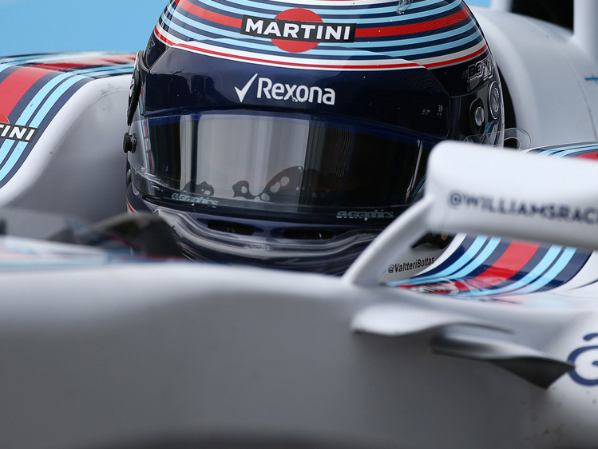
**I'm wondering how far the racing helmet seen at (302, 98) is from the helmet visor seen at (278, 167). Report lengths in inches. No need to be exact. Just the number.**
2

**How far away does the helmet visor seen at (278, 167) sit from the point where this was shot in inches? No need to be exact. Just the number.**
44

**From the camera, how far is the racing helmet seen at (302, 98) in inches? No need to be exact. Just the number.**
44

